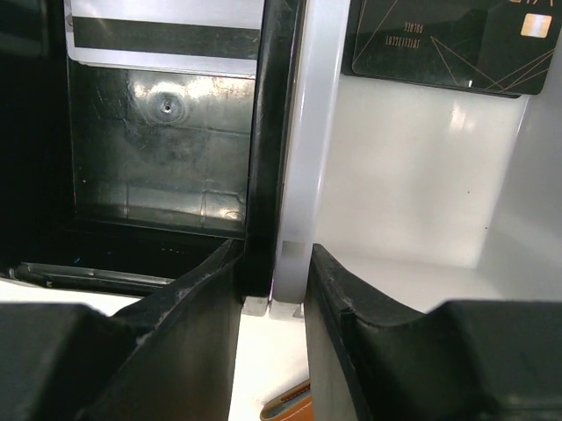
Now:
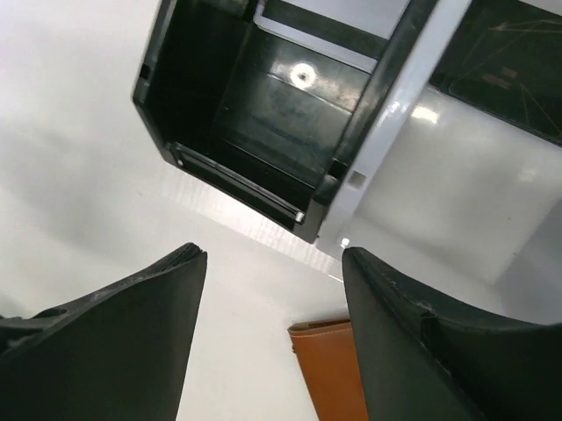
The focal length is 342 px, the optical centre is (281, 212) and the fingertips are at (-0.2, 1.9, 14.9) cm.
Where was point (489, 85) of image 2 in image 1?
[397, 49]
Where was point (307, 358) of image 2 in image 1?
out of view
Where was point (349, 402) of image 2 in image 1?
out of view
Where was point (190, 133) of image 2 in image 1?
[41, 238]
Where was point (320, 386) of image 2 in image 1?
out of view
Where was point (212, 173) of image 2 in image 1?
[96, 284]
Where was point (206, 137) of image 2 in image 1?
[70, 230]
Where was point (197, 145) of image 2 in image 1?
[58, 254]
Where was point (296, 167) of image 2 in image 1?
[207, 223]
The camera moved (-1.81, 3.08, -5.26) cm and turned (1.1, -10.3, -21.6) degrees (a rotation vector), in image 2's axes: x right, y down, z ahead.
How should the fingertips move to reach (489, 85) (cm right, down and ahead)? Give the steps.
Match in image 1: (397, 49)
Lens distortion: small
With the camera's turn undone = (397, 49) rotated by (-1.1, 10.3, 21.6) degrees = (526, 112)
Shift in x = 526 - 489 = 37 px
Pixels from centre = 526 - 281 = 245 px
Depth = (focal length * move right - pixels from centre * move ahead) / shift = (342 * (-1.81) - 245 * (-5.26)) / 37 = (-619.02 - (-1288.7)) / 37 = 669.68 / 37 = 18.1 cm
Right of the camera ~ 11.2 cm
Down from the camera ~ -6.8 cm
Offset = (right, down, depth) - fingertips = (11.2, -6.8, 18.1) - (-0.2, 1.9, 14.9) = (11.4, -8.7, 3.2) cm
Between the fingers? no
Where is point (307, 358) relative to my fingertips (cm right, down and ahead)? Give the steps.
Match in image 1: out of view, so can't triangulate
Depth by eye ~ 24.9 cm
Right of the camera = (x - centre x) * depth / focal length = (307 - 281) * 24.9 / 342 = 1.9 cm
Down from the camera = (y - centre y) * depth / focal length = (358 - 212) * 24.9 / 342 = 10.6 cm
Offset = (right, down, depth) - fingertips = (1.9, 10.6, 24.9) - (-0.2, 1.9, 14.9) = (2.1, 8.7, 10.0) cm
Between the fingers? no
